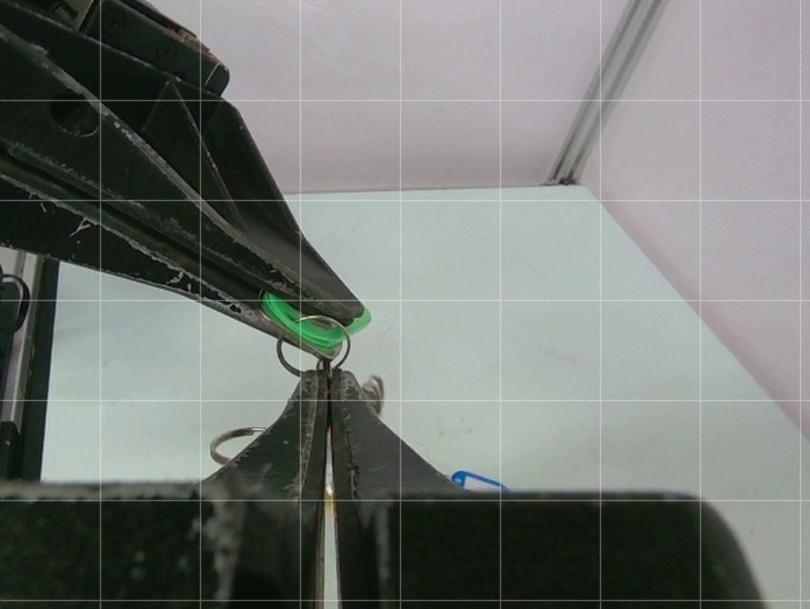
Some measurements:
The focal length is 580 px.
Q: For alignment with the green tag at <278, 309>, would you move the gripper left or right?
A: Left
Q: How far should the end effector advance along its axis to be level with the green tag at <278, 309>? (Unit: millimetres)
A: 11 mm
